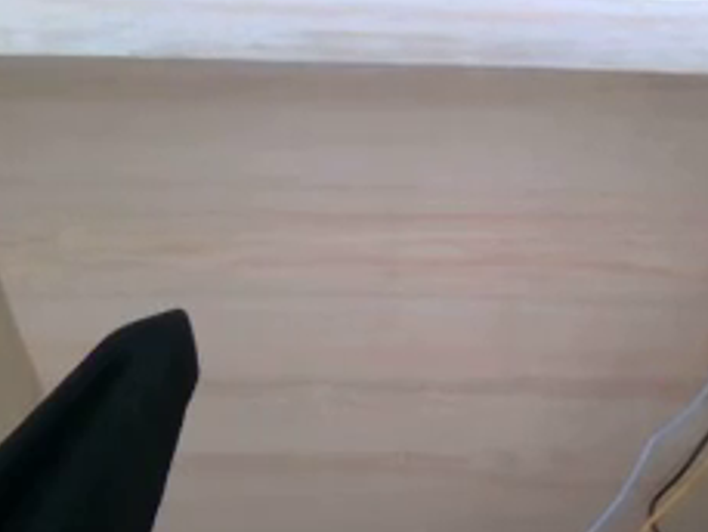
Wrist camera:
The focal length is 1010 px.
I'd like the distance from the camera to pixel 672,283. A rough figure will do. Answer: 87 cm
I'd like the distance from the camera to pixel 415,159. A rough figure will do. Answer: 81 cm
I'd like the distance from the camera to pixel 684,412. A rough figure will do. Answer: 97 cm
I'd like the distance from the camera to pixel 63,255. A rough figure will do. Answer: 89 cm
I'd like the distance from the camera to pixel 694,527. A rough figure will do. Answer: 108 cm
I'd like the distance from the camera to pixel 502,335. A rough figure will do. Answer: 92 cm
